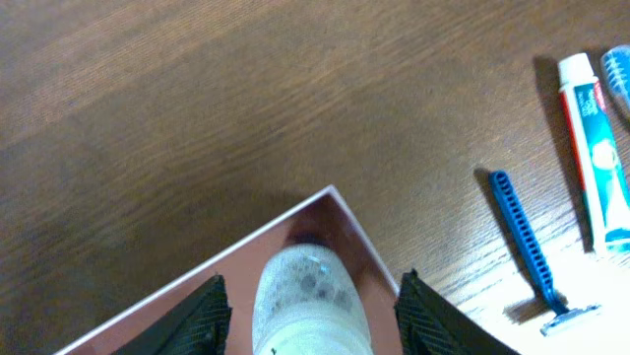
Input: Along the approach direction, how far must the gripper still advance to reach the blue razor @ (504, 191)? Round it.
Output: 0.13 meters.
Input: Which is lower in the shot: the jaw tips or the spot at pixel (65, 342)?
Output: The spot at pixel (65, 342).
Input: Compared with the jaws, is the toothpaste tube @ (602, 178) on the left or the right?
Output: Right.
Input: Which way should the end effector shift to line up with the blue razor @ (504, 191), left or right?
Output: Right.
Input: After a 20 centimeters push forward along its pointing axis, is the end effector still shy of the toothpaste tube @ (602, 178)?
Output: No.
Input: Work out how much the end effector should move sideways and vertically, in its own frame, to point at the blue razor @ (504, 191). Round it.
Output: Right: 0.14 meters and down: 0.04 meters.
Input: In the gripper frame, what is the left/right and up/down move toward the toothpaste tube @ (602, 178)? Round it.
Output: Right: 0.21 meters and down: 0.03 meters.
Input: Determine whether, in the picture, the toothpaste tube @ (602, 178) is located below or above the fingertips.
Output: Above.
